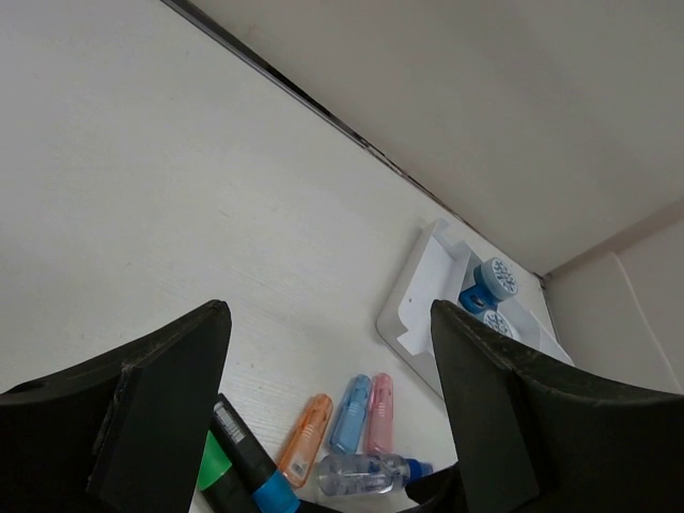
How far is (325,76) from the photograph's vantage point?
633 mm

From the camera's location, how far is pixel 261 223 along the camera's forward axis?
0.449 metres

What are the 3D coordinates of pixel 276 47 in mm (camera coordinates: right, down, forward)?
(-100, -312, 603)

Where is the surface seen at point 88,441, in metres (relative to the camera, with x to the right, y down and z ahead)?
(-0.042, 0.029, 0.068)

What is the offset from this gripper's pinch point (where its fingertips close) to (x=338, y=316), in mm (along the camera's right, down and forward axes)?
(-1, 43, 308)

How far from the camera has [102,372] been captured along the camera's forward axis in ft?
0.269

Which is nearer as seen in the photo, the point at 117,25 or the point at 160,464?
the point at 160,464

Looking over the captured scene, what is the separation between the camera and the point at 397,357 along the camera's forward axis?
48.9 cm

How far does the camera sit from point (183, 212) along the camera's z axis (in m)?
0.390

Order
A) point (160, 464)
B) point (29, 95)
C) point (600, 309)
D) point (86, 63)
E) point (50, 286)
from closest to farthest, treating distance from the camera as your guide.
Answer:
1. point (160, 464)
2. point (50, 286)
3. point (29, 95)
4. point (86, 63)
5. point (600, 309)

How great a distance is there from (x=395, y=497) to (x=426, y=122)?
0.547 m

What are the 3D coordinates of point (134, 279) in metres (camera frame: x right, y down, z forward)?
(-0.167, 0.013, 0.329)

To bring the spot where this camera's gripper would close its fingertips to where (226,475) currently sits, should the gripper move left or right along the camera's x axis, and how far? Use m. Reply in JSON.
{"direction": "left", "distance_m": 0.077}

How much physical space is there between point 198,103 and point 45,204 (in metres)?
0.222

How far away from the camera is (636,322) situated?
794 mm

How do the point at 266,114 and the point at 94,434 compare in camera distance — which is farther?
the point at 266,114

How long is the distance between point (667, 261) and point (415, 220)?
0.526 meters

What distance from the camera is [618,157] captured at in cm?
72.2

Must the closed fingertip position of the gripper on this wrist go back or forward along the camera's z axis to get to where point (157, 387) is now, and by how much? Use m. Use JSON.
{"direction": "back", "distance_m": 0.057}

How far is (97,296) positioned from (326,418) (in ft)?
0.700

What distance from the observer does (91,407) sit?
69mm

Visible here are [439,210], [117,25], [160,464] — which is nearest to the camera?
[160,464]

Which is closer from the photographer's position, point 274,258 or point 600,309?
point 274,258

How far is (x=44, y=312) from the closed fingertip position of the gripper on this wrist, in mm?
235

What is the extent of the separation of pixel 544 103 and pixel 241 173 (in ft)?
1.610

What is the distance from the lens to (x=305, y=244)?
0.479 metres

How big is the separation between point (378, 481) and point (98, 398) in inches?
13.58
